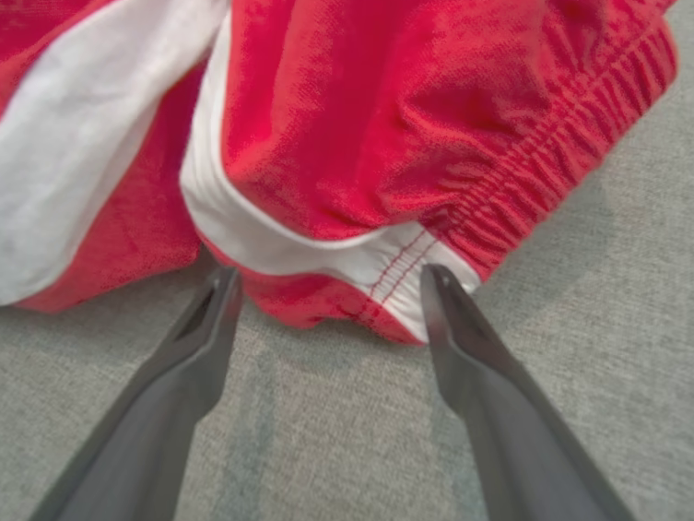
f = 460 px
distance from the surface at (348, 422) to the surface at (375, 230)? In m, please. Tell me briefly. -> Close to 0.048 meters.
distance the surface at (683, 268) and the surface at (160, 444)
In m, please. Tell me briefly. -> Close to 0.138 meters.
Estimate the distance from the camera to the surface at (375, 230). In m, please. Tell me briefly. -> I'd estimate 0.109 meters.
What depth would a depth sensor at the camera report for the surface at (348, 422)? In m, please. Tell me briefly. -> The depth is 0.115 meters.
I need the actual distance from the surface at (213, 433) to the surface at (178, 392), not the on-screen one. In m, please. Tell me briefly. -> That's roughly 0.048 meters.
